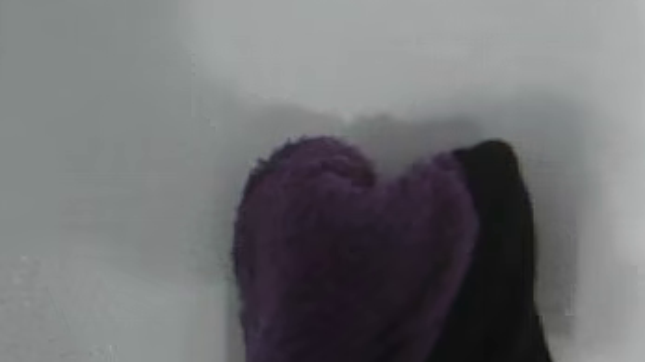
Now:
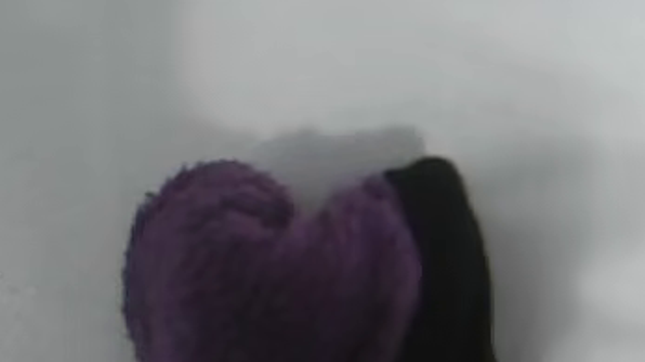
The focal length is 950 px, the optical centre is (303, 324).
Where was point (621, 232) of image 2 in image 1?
[644, 206]
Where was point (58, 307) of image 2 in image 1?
[164, 262]
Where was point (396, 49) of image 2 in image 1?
[460, 49]
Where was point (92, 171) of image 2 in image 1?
[199, 147]
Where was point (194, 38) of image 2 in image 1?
[291, 37]
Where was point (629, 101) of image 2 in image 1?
out of view
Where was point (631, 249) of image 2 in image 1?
out of view
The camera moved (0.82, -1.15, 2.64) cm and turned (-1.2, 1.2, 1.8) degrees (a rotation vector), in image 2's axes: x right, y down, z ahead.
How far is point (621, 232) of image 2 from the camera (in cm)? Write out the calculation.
Match in image 1: (644, 206)
Lens distortion: small
Without the rotation = (644, 206) rotated by (1.2, -1.2, -1.8) degrees = (619, 176)
Shift in y = 176 - 232 = -56 px
Pixels from centre = 176 - 324 = -148 px
Depth = (focal length · move down - pixels from centre · move ahead) / shift = (950 · (-1.15) - (-148) · 2.64) / (-56) = (-1092.5 - (-390.72)) / (-56) = -701.78 / (-56) = 12.5 cm
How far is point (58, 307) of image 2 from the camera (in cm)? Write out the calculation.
Match in image 1: (164, 262)
Lens distortion: small
Without the rotation = (164, 262) rotated by (1.2, -1.2, -1.8) degrees = (141, 246)
Shift in x = 141 - 58 = 83 px
Pixels from centre = 141 - 303 = -162 px
Depth = (focal length · move right - pixels from centre · move ahead) / shift = (950 · 0.82 - (-162) · 2.64) / 83 = (779 - (-427.68)) / 83 = 1206.68 / 83 = 14.5 cm
